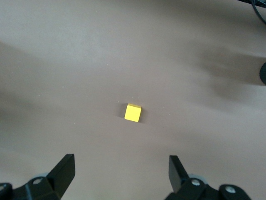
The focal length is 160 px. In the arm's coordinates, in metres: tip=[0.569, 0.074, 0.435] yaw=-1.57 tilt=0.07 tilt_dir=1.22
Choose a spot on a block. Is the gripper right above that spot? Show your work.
Block: pixel (133, 113)
Where the gripper would land: (137, 107)
Offset right in the image ~ -0.013 m
Offset up in the image ~ -0.019 m
Image right, in the arm's axes = (cos(yaw), sin(yaw)) = (cos(-1.57), sin(-1.57)) = (0.001, -1.000)
Image up, in the arm's axes = (-sin(yaw), cos(yaw)) = (1.000, 0.001)
Move = offset right * image right + offset up * image up = -0.013 * (0.001, -1.000) + (-0.019) * (1.000, 0.001) = (-0.019, 0.013) m
Goal = tip + move = (0.569, 0.074) + (-0.019, 0.013) = (0.550, 0.087) m
Distance to move = sqrt((-0.019)**2 + 0.013**2) = 0.023 m
Lined up (within 0.02 m)? 0.023 >= 0.02, so no
